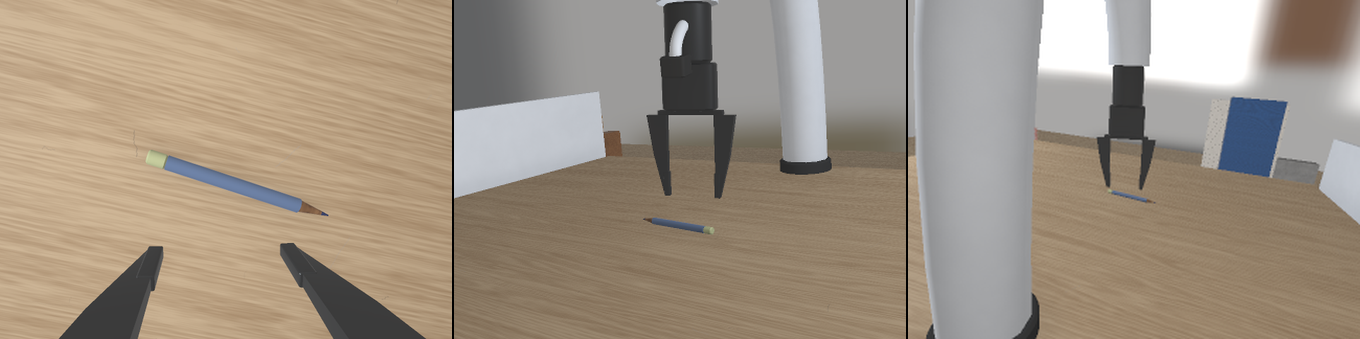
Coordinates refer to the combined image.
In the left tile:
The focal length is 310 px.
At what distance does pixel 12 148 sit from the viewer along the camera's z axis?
0.17 m

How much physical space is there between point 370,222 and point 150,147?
0.15 metres

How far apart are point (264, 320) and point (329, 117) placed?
14.0cm

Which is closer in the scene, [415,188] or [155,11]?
[155,11]

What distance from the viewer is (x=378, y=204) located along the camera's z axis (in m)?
0.21

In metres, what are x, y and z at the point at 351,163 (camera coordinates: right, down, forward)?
(0.079, -0.004, 0.202)

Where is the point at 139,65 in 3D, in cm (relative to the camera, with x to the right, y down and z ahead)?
(-5.1, -6.1, 17.9)

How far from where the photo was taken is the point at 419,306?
0.725 feet

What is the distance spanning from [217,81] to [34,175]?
124 mm

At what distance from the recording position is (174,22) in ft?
0.58

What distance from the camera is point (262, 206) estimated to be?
199mm

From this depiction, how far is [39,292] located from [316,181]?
19.0 centimetres

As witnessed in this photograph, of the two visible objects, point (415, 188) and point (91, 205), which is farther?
point (415, 188)

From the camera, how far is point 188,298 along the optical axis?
0.658ft

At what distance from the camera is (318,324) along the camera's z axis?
0.702 ft

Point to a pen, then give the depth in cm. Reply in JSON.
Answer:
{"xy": [229, 183], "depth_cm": 18.5}

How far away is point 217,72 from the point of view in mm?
185
